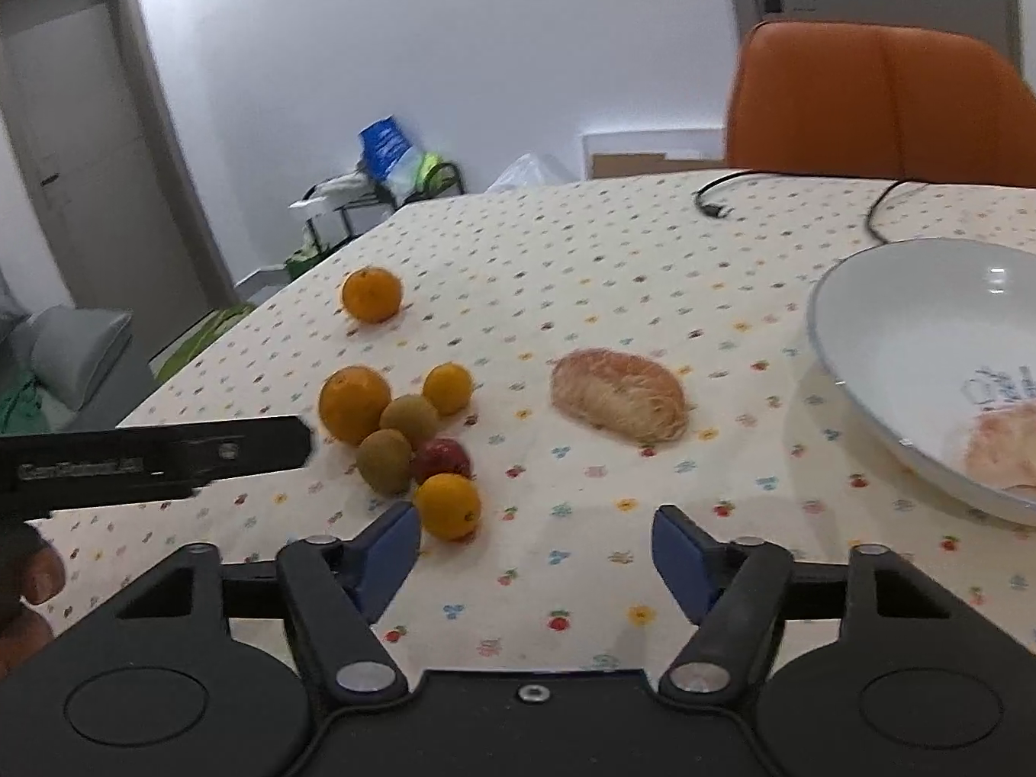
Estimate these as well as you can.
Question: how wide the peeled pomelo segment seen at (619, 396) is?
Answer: around 37 millimeters

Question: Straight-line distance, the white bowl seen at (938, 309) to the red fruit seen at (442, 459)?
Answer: around 261 millimeters

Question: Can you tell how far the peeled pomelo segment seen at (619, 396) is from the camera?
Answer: around 245 millimeters

